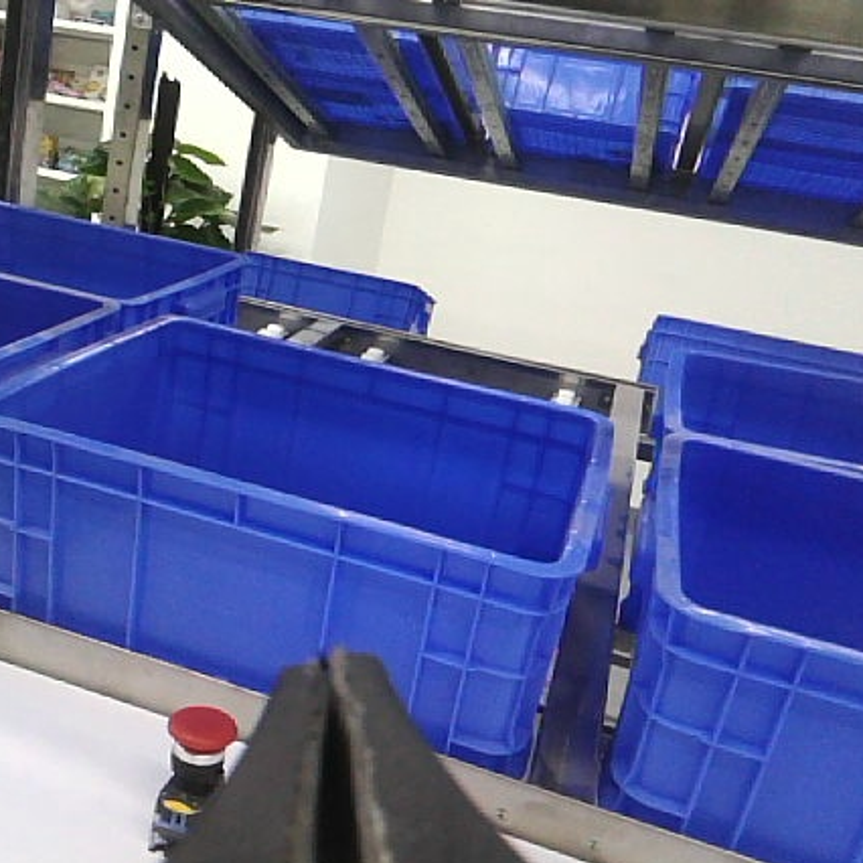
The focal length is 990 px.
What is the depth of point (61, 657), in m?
0.709
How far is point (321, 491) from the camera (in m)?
0.954
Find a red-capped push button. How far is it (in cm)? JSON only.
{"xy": [199, 728], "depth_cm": 54.4}
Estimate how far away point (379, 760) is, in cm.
8.8
